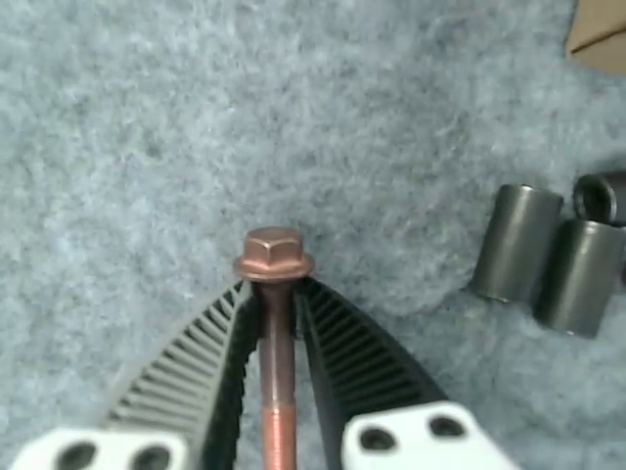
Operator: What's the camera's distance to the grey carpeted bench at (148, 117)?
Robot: I'd say 5.3 in.
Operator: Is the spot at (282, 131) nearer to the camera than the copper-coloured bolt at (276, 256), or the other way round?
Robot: The nearer one is the copper-coloured bolt at (276, 256).
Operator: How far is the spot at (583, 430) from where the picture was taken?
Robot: About 5.6 in.
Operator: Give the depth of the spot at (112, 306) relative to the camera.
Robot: 5.4 in from the camera.
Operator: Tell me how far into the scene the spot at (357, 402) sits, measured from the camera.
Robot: Looks like 3.2 in.
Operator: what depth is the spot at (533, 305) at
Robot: Close to 5.5 in.
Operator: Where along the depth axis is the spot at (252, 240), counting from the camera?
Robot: Estimated at 4.3 in.
